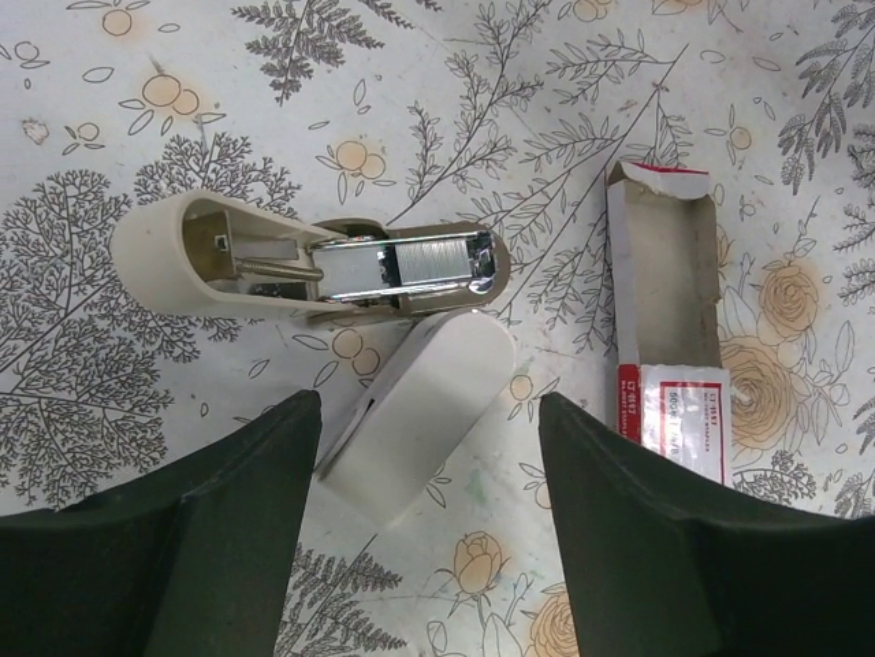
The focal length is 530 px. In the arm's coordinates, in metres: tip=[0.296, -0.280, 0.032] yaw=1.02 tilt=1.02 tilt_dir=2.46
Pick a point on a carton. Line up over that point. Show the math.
Carton: at (673, 382)
Spot straight below the gripper: (427, 402)
Gap right in the image ~ 0.079 m
Gap up in the image ~ 0.006 m
Image right, in the arm's axes = (cos(yaw), sin(yaw)) = (cos(1.02), sin(1.02)) = (0.523, 0.852)
Image up, in the arm's axes = (-sin(yaw), cos(yaw)) = (-0.852, 0.523)
Move = gap right * image right + gap up * image up = 0.079 * (0.523, 0.852) + 0.006 * (-0.852, 0.523) = (0.036, 0.070) m
Goal = tip + move = (0.296, -0.280) + (0.036, 0.070) = (0.332, -0.210) m
Length of the move = sqrt(0.036**2 + 0.070**2) = 0.079 m
Lined up already (within 0.02 m)? 0.079 >= 0.02, so no
